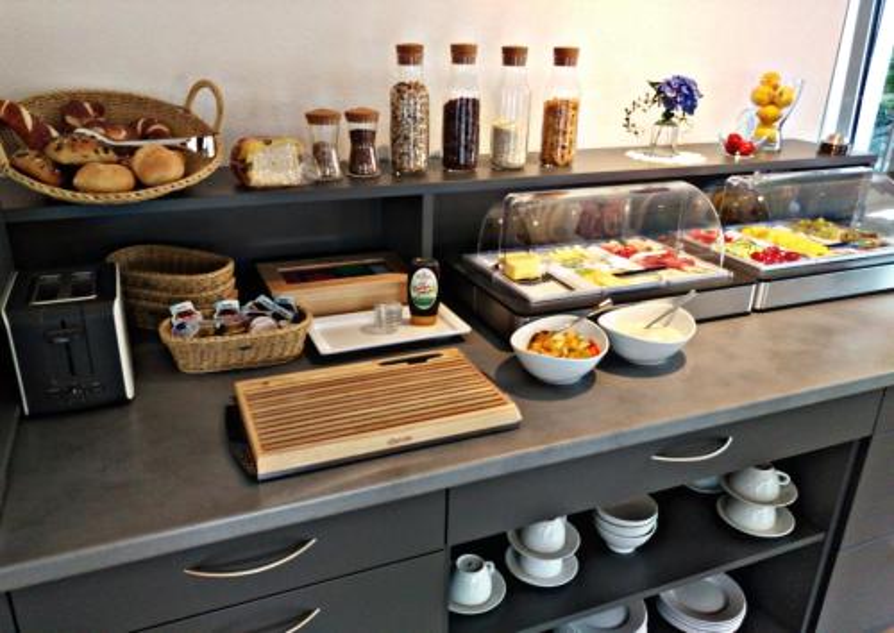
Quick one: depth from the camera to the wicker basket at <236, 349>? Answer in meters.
1.99 m or so.

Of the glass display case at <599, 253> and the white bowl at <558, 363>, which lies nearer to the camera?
That's the white bowl.

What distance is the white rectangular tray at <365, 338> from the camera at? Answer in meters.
2.12 m.

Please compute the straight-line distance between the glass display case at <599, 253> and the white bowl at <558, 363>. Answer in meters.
roughly 0.51 m

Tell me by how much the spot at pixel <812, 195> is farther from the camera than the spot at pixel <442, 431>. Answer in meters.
Around 0.85 m, I think.

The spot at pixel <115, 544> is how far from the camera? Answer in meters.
The depth is 1.58 m.

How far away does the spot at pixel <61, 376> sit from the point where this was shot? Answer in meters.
I'd say 1.82 m.

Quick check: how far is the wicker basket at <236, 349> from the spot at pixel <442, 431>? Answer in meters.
The distance is about 0.43 m.

